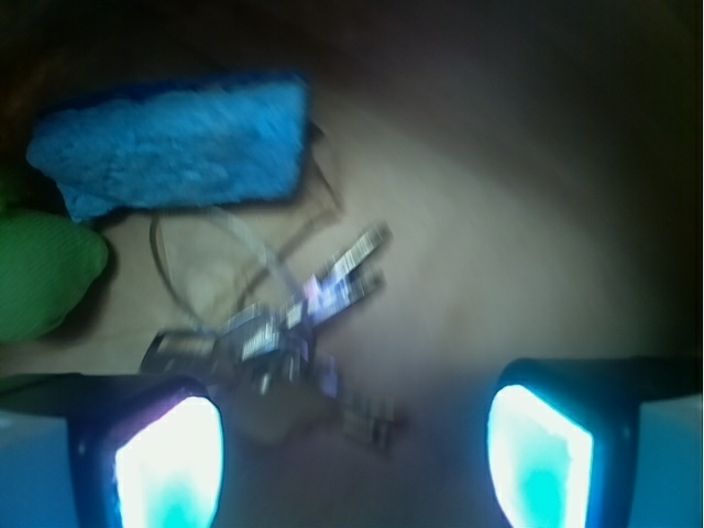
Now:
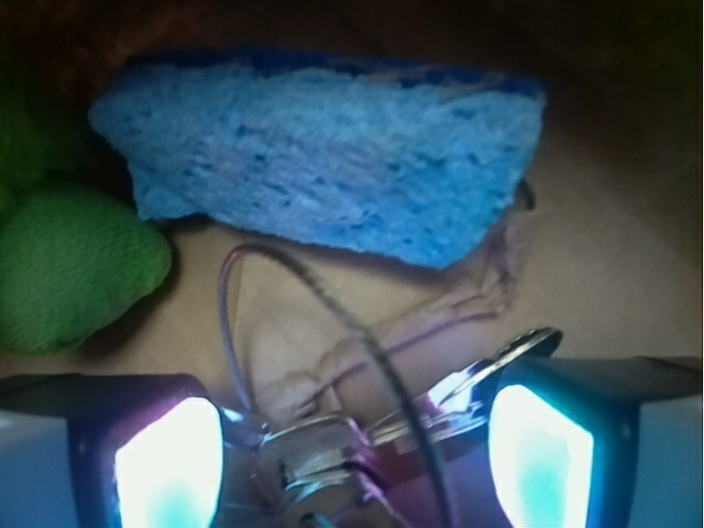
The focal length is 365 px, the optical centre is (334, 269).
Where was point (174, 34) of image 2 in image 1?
[51, 77]
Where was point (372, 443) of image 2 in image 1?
[284, 320]
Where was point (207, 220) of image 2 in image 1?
[126, 210]
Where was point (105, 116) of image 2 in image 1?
[40, 154]
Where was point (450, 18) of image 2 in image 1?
[256, 26]
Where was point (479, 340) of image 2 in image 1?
[330, 236]
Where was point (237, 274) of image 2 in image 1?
[159, 242]
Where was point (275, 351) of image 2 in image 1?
[203, 285]
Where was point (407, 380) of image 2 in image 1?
[294, 274]
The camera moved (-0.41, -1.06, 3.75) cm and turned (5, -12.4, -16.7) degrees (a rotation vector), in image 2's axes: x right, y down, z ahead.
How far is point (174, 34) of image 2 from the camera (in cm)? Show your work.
Same point in image 1: (51, 77)
Lens distortion: too large to triangulate
Estimated depth ≈ 8.9 cm
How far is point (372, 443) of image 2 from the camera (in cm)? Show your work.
Same point in image 1: (284, 320)
Lens distortion: small
Without the rotation = (284, 320) rotated by (-5, 12.4, 16.7) degrees = (345, 347)
Shift in y = 347 − 443 = -96 px
Pixels from centre = 347 − 269 = 78 px
Depth = (focal length × move down − pixels from centre × move ahead) / shift = (365 × (-1.06) − 78 × 3.75) / (-96) = (-386.9 − 292.5) / (-96) = -679.4 / (-96) = 7.1 cm
